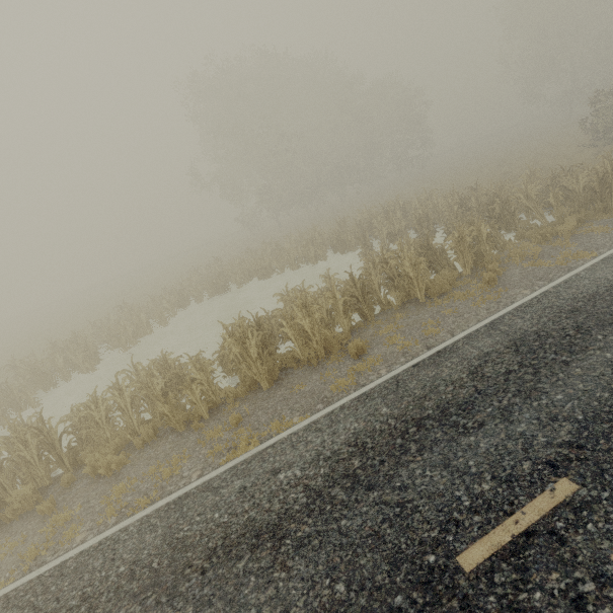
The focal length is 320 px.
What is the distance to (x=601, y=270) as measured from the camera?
27.2 ft

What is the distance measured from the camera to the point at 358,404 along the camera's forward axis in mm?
6791

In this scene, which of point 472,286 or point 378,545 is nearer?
point 378,545

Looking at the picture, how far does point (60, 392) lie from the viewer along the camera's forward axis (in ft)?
51.0

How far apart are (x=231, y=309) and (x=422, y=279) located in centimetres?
1253

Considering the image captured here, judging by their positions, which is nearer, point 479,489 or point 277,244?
point 479,489

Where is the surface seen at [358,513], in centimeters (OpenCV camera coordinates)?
(73, 293, 462)

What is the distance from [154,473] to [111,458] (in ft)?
4.71

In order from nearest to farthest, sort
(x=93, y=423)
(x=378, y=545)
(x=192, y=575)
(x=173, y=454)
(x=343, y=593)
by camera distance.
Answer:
1. (x=343, y=593)
2. (x=378, y=545)
3. (x=192, y=575)
4. (x=173, y=454)
5. (x=93, y=423)

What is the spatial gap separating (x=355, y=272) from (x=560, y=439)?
13706 mm

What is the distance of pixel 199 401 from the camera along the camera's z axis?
27.3 ft

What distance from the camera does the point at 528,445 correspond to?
15.4 feet

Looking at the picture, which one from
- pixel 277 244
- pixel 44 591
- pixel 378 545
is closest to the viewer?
pixel 378 545

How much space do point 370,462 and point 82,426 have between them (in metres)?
8.42

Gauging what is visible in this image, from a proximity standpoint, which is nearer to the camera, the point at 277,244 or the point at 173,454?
the point at 173,454

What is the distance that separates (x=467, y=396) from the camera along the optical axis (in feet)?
19.4

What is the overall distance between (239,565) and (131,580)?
6.04 feet

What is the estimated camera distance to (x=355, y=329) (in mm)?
10255

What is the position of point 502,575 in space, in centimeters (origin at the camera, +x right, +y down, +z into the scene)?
(208, 287, 349)

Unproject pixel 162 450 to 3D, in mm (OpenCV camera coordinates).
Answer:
(-3536, 3525, 7914)

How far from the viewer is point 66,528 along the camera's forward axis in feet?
21.7
